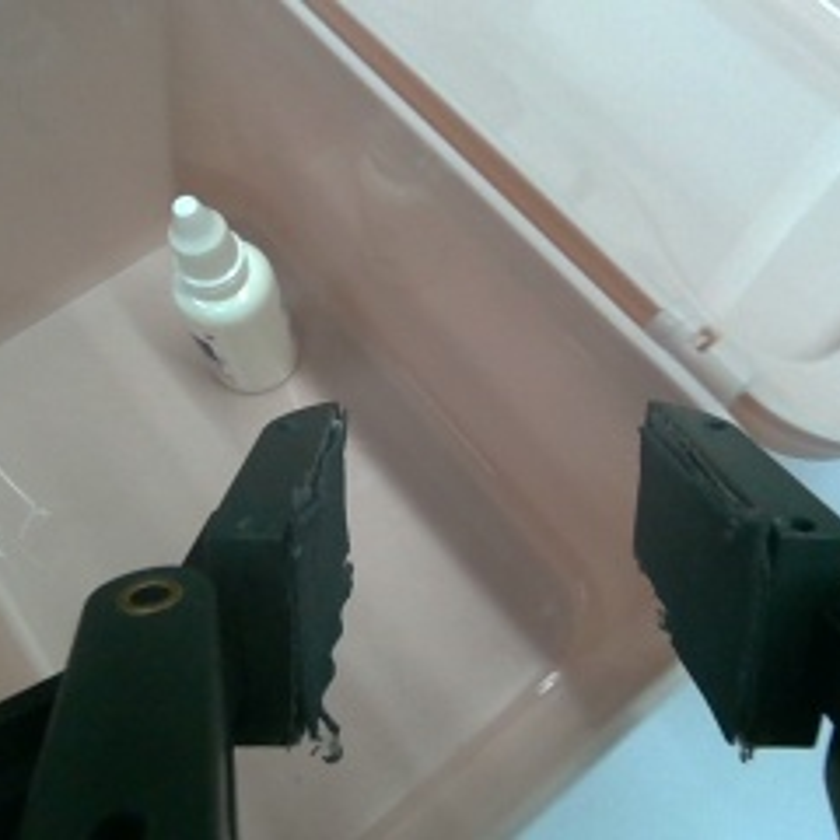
Measured from the camera, the small white bottle near <225, 295> is 214 mm away.
To fit around the small white bottle near <225, 295>, the fingers should spread 28 mm.
